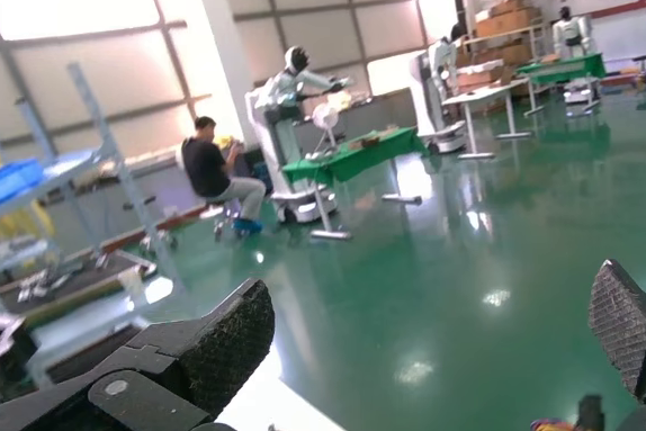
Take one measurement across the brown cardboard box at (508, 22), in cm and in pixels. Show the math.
Real span ≈ 87.7 cm
Opposite edges: (478, 31), (538, 14)
Apparent span = √((538 − 478)² + (31 − 14)²) = 62 px
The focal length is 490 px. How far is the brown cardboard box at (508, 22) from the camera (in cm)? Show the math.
Depth = focal length × real span / apparent span = 490 × 87.7 / 62 = 693.1 cm
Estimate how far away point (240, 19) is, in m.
5.637
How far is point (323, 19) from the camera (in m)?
6.334
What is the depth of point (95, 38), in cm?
471.1
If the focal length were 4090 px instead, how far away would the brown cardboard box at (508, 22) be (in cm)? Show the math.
Depth = focal length × real span / apparent span = 4090 × 87.7 / 62 = 5785.4 cm
